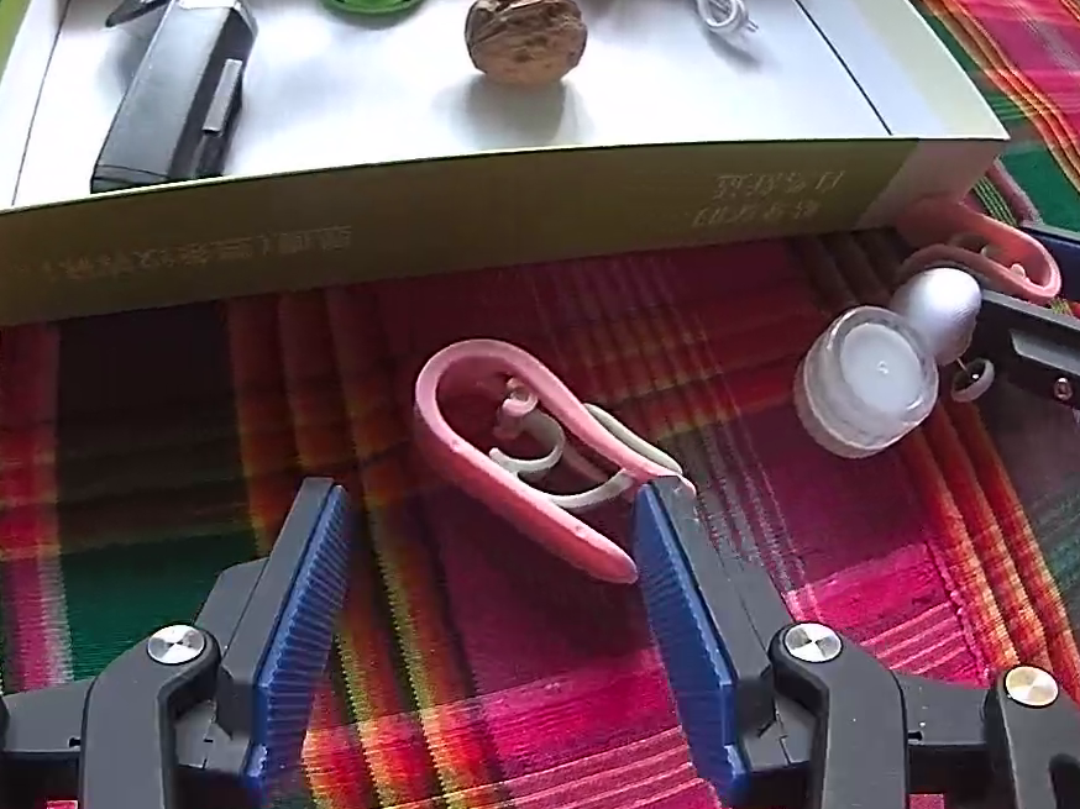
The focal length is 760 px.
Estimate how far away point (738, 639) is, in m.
0.077
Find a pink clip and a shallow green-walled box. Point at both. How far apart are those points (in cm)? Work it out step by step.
Pink clip: at (540, 409), depth: about 13.5 cm
Shallow green-walled box: at (835, 113), depth: about 20.4 cm
Gap across the image: about 12.0 cm
Depth gap = 20.4 - 13.5 = 6.9 cm
Straight-line distance = sqrt(gap across the image^2 + depth gap^2) = sqrt(12.0^2 + 6.9^2) = 13.8 cm
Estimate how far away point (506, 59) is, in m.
0.178
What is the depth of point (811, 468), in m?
0.143
